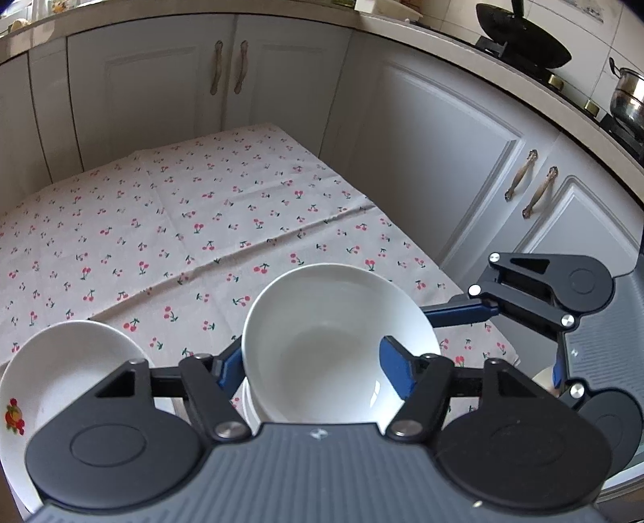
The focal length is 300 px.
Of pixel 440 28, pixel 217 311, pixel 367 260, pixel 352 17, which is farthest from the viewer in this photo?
pixel 440 28

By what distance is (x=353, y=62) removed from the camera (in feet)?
2.424

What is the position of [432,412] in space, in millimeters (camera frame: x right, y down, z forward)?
(28, 35, 65)

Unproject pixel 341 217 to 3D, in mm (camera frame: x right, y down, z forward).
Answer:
(29, -71, 404)

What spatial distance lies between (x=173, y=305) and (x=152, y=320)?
0.087 ft

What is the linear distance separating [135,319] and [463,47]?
74.0cm

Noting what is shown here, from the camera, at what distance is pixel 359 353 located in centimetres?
17.7

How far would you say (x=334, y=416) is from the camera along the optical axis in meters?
0.157

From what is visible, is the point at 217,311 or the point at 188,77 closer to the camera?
the point at 217,311

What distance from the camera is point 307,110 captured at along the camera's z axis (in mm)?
833

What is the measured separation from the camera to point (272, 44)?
58.8cm

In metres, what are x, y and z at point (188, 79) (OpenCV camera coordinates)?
(-0.301, -0.438, 0.541)

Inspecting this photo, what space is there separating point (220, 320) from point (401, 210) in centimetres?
71.0

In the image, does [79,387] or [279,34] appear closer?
[79,387]

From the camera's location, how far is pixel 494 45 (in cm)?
55.1

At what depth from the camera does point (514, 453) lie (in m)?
0.044

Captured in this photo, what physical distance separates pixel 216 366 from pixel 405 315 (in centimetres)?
11.5

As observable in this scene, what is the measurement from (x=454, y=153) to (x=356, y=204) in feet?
1.318

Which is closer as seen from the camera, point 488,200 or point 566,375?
point 566,375

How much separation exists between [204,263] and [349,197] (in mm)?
240

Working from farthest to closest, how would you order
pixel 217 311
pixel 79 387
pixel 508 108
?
1. pixel 508 108
2. pixel 217 311
3. pixel 79 387

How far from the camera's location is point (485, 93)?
51.2 centimetres

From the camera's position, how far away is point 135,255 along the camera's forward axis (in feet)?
0.971
